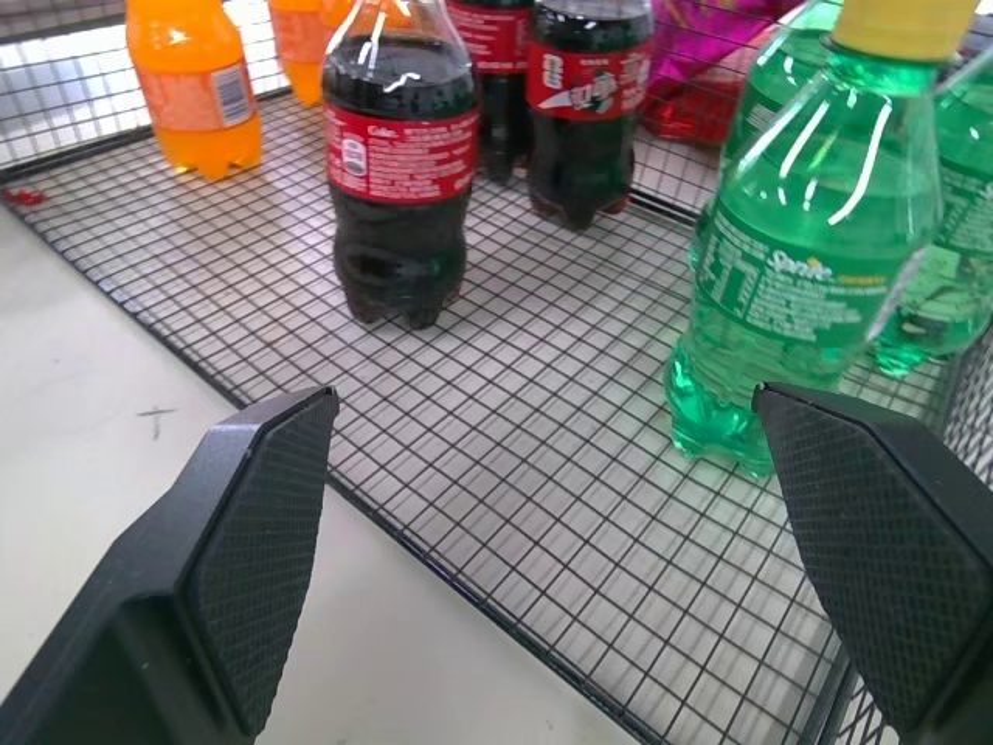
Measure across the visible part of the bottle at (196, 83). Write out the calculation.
True span ≈ 5.8 cm
Opposite edges: (144, 96), (247, 72)
Span in pixels = sqrt((247 - 144)^2 + (96 - 72)^2) = 106 px
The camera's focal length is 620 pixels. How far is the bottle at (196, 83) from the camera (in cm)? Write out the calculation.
Depth = focal length * true span / span in pixels = 620 * 5.8 / 106 = 33.9 cm
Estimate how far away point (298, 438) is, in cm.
8.5
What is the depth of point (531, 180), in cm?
34.4
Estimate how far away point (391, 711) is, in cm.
17.3
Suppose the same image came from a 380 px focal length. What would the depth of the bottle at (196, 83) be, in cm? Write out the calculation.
Depth = focal length * true span / span in pixels = 380 * 5.8 / 106 = 20.8 cm
